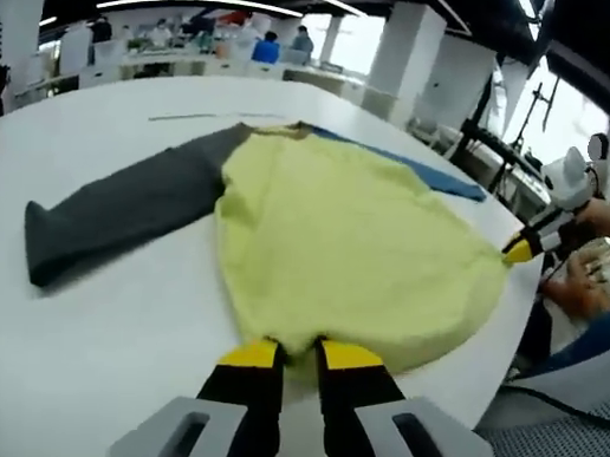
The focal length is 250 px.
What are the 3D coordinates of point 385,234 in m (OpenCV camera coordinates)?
(0.085, 0.006, 0.253)

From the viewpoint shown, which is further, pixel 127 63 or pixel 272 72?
pixel 272 72

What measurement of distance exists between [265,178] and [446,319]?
227 mm

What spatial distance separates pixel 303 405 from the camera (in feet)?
0.368

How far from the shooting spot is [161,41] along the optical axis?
11.627ft

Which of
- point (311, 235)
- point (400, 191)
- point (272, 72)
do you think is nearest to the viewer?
point (311, 235)

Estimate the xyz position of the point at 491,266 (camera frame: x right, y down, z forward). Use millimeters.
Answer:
(245, 47, 261)

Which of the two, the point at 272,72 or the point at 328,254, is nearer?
the point at 328,254

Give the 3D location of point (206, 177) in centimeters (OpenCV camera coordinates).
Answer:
(-10.5, -5.5, 24.9)

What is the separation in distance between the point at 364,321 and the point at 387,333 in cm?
1.8

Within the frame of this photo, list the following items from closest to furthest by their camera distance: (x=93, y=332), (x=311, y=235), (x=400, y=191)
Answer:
(x=93, y=332)
(x=311, y=235)
(x=400, y=191)

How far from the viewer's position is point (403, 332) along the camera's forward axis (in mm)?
158

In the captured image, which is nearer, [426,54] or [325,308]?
[325,308]

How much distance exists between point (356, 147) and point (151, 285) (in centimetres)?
37.1

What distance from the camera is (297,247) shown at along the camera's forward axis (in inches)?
7.95

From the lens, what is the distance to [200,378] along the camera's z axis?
109 millimetres

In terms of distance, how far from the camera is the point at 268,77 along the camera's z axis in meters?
2.143

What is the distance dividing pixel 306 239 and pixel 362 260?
52mm

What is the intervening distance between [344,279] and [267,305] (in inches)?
2.60

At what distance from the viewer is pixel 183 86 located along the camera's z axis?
61.7 cm

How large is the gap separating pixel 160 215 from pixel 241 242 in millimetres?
79

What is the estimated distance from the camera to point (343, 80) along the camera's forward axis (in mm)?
2598

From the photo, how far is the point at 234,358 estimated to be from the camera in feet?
0.290
